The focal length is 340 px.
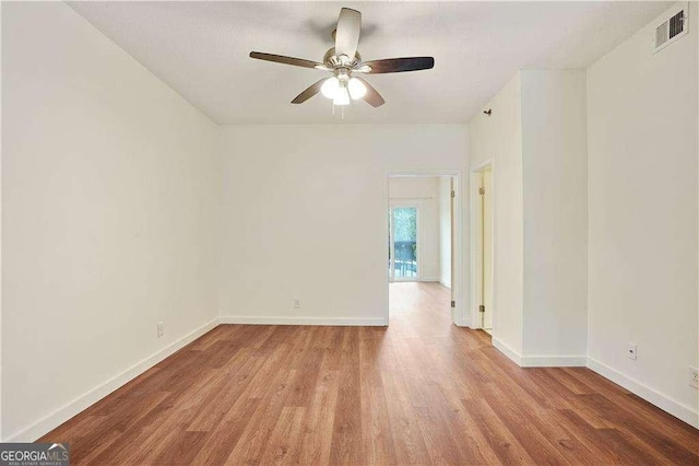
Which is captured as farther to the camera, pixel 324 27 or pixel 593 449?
pixel 324 27

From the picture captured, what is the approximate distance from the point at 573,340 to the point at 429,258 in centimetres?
581

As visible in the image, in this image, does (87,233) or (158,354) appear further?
(158,354)

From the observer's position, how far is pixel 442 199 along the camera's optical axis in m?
8.69

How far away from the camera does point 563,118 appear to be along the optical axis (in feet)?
10.2

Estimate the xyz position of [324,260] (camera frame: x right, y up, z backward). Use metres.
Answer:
(-0.33, -0.37, -4.59)

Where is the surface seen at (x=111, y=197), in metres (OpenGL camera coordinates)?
(-1.81, 0.27, -2.62)

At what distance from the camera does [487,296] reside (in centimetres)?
443

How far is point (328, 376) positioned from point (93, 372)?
169cm

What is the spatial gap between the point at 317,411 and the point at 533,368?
6.64ft

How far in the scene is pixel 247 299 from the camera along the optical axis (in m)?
4.63

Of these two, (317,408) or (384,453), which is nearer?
(384,453)

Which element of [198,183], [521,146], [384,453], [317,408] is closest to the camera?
[384,453]

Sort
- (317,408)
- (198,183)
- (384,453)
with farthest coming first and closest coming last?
(198,183)
(317,408)
(384,453)

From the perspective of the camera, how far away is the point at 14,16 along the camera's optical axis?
1.87 metres

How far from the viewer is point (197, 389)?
2.63 meters

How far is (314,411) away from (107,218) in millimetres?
2057

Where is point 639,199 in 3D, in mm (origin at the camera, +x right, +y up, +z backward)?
(2113, 243, -2506)

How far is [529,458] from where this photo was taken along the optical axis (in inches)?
71.0

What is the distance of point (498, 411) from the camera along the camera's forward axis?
2299 mm

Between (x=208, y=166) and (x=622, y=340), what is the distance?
15.0 ft

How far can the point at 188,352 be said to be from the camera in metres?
3.49

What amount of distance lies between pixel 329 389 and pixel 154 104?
2.96 meters
